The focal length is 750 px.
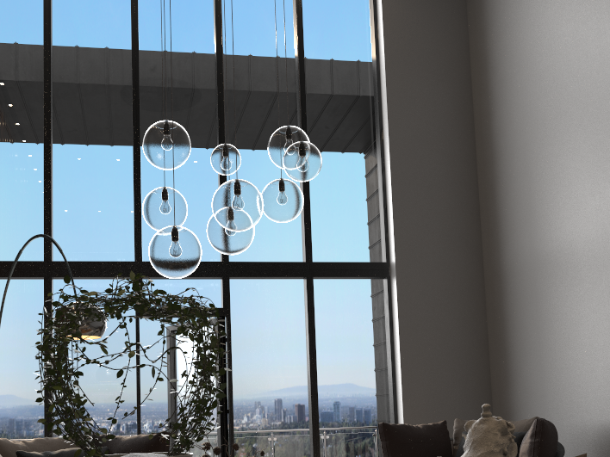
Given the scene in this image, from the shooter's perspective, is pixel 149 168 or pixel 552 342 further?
pixel 149 168

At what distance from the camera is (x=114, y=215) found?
7490 mm

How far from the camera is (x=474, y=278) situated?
7886 millimetres

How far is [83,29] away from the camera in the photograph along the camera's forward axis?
7891 millimetres

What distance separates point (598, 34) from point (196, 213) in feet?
12.8

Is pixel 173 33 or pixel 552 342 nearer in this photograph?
pixel 552 342

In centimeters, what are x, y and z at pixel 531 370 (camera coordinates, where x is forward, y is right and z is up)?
(691, 207, -130)

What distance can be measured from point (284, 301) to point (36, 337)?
2460mm

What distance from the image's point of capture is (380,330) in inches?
307

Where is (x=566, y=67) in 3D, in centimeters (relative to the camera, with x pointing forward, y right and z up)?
(666, 217, 132)

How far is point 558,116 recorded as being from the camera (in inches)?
265

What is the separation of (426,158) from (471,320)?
1.75 meters

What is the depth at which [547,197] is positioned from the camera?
6823 millimetres

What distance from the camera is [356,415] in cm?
753

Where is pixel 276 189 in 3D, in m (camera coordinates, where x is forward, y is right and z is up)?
(4.06, -0.15, 0.20)

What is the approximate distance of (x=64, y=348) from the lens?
1398 mm

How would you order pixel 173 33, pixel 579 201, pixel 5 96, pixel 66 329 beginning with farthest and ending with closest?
pixel 173 33
pixel 5 96
pixel 579 201
pixel 66 329

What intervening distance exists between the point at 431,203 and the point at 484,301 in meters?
1.15

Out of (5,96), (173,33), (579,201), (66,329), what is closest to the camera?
(66,329)

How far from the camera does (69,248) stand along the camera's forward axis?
731 cm

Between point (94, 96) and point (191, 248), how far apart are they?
4.91 m

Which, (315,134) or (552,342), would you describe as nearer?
(552,342)

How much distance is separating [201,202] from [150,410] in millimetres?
17373
